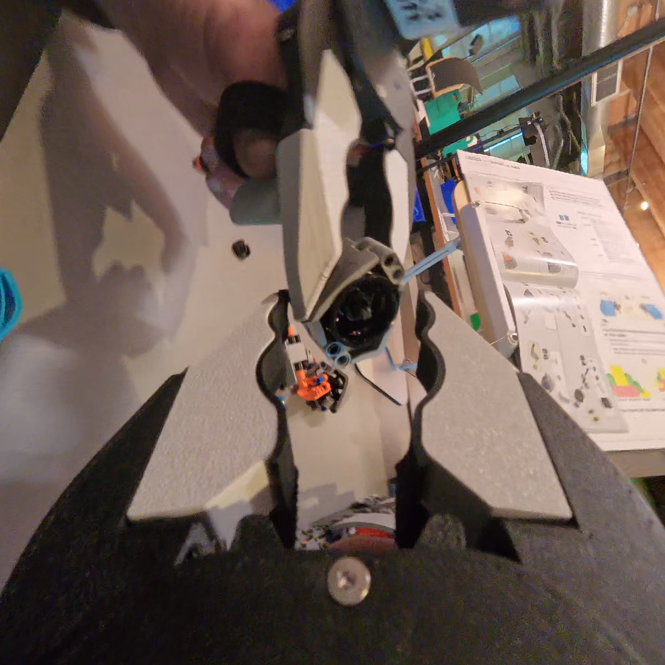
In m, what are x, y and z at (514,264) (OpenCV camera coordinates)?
(0.228, -0.084, 0.437)

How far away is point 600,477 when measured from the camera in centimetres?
6.5

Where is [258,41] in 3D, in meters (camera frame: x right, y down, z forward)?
(-0.030, -0.121, 0.152)

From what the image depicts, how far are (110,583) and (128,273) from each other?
7.91 inches

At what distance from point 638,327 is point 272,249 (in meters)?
0.476

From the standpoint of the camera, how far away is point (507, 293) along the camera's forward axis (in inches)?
16.17

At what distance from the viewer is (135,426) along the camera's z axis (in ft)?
0.261

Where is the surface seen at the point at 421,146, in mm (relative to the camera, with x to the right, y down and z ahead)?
(281, -570, 1093)

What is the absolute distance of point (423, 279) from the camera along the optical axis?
7.361ft

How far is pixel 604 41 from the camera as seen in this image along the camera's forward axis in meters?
4.168

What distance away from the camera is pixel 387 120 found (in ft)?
0.581

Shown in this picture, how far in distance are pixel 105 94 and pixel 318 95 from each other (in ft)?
0.621

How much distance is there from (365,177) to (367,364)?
0.315 metres

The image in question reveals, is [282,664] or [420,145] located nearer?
[282,664]

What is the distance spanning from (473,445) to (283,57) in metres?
0.142

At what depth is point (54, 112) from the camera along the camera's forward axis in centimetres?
20.9

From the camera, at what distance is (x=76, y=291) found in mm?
194

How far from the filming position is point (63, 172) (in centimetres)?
20.5

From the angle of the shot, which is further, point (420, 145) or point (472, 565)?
point (420, 145)

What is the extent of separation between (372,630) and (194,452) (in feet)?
0.146
